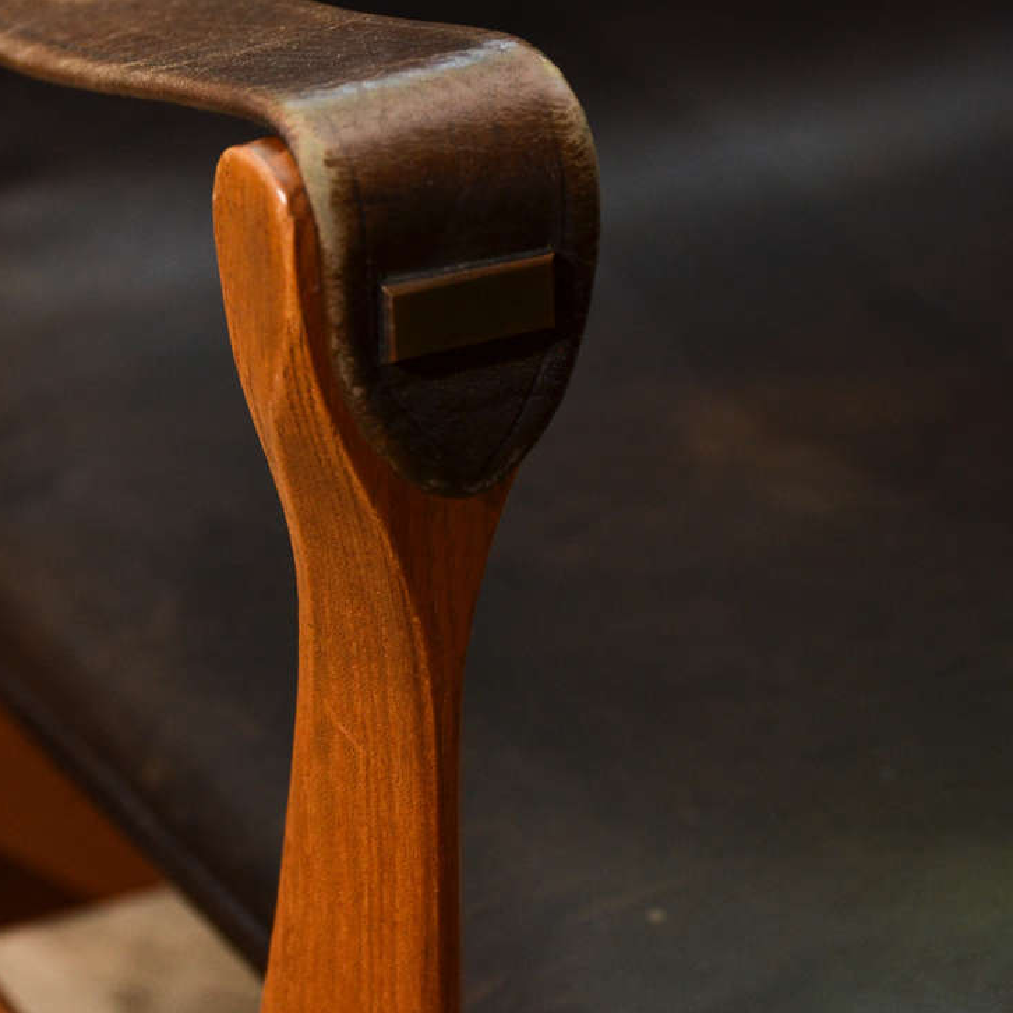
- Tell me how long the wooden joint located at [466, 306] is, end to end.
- 30 mm
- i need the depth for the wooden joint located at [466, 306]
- 551 mm
